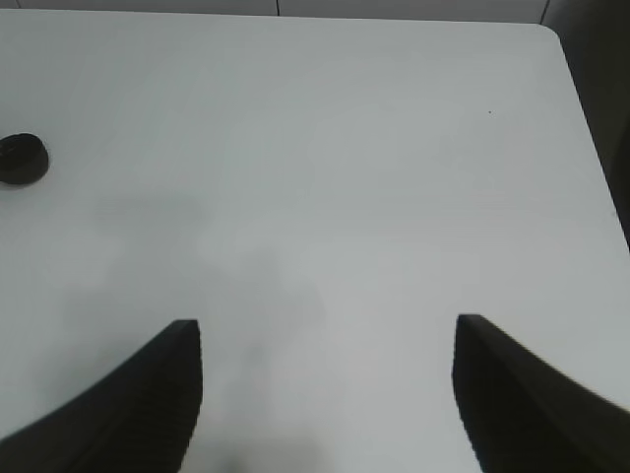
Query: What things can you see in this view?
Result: A white tabletop, two dark gripper fingers and a dark rounded object
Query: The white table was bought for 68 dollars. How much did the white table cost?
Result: The white table cost 68 dollars.
Query: Range to point (521, 197), in m? Return JSON.
Result: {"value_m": 0.444}
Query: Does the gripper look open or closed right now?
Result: Open
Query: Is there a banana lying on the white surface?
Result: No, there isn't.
Query: Which one is more distant from the lens: point (208, 217) or point (318, 76)? Return JSON.
Result: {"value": "point (318, 76)"}
Query: Which object, point (203, 128) or point (84, 289), has more distance to the camera? Return JSON.
Result: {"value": "point (203, 128)"}
Query: is the spot seen at (22, 159) closer than 1 m to the camera
Return JSON.
Result: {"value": true}
